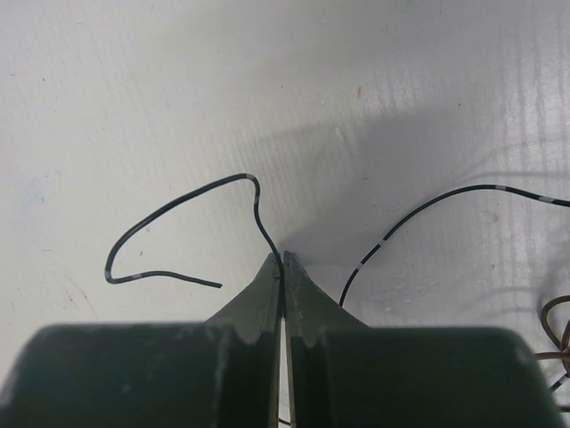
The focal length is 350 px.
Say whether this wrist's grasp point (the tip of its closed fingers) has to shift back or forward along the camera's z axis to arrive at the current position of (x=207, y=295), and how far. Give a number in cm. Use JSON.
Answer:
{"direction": "forward", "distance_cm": 3.0}

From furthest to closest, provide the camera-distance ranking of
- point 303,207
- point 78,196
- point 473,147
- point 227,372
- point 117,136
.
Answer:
point 78,196 → point 117,136 → point 303,207 → point 473,147 → point 227,372

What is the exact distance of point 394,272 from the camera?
0.442ft

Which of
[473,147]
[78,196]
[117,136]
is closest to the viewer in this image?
[473,147]

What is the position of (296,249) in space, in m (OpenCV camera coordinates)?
(0.004, 0.013, 0.149)

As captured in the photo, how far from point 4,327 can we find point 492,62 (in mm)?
375

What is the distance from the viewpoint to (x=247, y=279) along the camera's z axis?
0.543 ft

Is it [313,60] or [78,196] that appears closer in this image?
[313,60]

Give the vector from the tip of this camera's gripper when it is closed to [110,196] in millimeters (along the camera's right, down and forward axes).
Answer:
(-92, -29, 35)

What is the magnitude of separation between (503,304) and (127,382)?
0.427 ft

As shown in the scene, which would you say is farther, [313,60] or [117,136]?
[117,136]

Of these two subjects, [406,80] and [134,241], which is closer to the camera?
[406,80]

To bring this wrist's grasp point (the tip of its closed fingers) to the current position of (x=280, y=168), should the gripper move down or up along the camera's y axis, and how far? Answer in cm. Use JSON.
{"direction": "up", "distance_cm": 3.8}

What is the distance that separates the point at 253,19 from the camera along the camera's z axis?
0.126 metres

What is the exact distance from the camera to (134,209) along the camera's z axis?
0.181 meters

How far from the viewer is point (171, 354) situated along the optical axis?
0.105 ft

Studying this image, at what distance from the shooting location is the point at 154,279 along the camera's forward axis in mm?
192

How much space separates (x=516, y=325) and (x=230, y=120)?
0.433 feet

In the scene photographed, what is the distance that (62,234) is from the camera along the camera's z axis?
0.213 meters

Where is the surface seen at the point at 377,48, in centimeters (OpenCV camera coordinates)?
(3.0, -5.6, 11.3)

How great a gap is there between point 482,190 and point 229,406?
109mm

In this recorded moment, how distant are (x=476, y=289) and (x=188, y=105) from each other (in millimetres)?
135

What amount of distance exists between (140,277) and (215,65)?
0.407ft

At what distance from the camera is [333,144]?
0.128 metres

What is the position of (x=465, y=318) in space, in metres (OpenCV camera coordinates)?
(0.067, 0.037, 0.129)

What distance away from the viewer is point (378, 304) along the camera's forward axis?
0.142 metres

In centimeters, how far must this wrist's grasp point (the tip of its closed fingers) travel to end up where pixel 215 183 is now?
4.5
